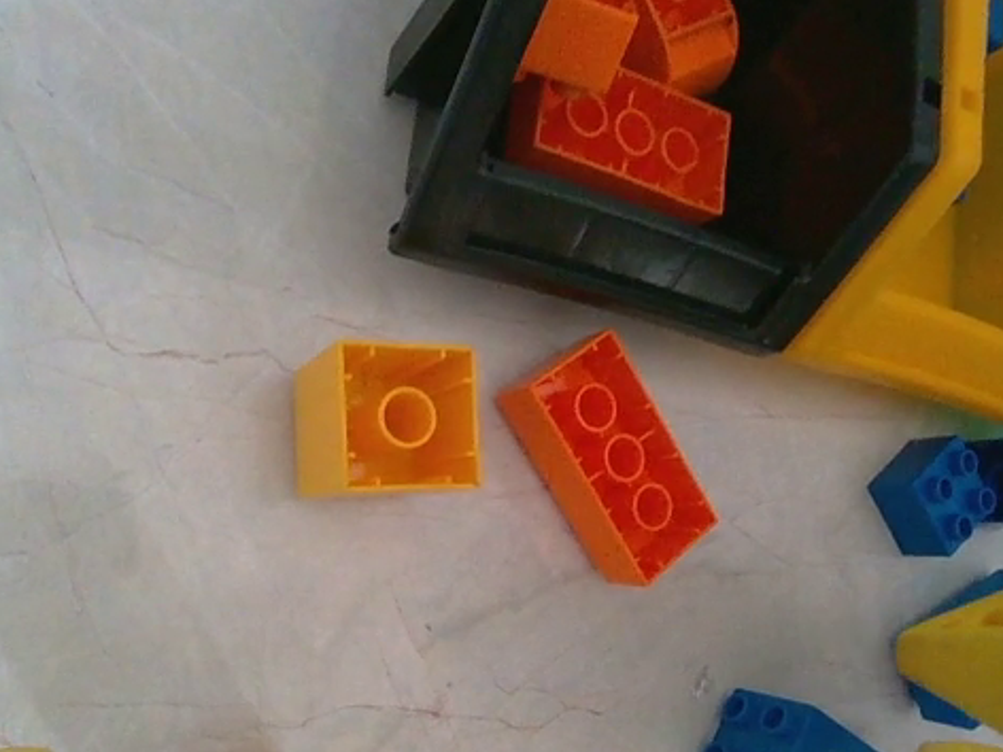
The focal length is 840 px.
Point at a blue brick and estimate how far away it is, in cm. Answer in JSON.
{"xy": [929, 493], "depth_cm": 28.2}
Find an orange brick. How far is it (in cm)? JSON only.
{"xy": [596, 438], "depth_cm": 22.7}
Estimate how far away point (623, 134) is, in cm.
23.2
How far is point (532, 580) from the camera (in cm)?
23.5
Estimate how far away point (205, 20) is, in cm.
20.5
